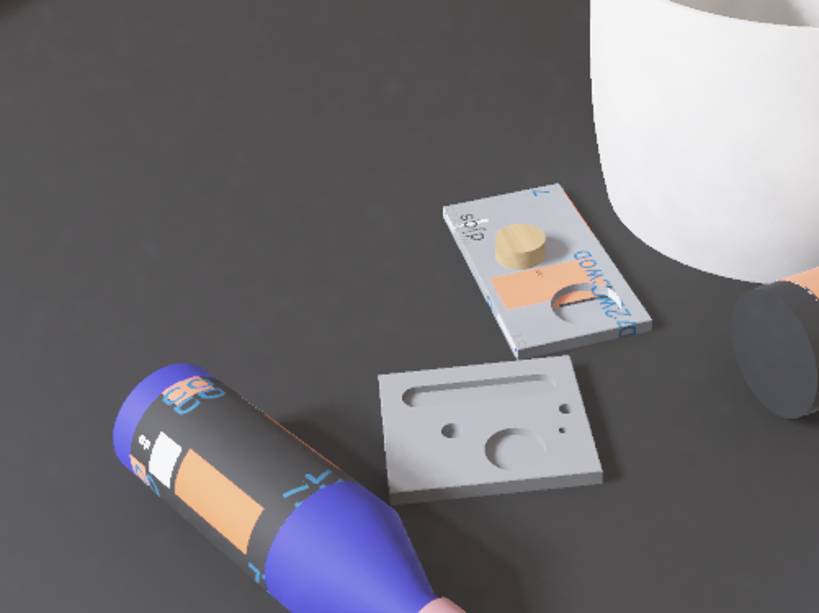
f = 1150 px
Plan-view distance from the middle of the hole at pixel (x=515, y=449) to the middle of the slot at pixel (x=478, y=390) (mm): 48 mm
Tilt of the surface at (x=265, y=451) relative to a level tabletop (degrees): 6°
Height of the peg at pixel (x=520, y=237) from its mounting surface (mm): 13 mm
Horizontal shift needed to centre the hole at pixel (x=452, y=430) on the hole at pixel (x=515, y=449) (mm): 35 mm
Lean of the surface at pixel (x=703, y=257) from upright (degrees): 14°
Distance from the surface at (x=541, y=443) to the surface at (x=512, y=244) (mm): 155 mm
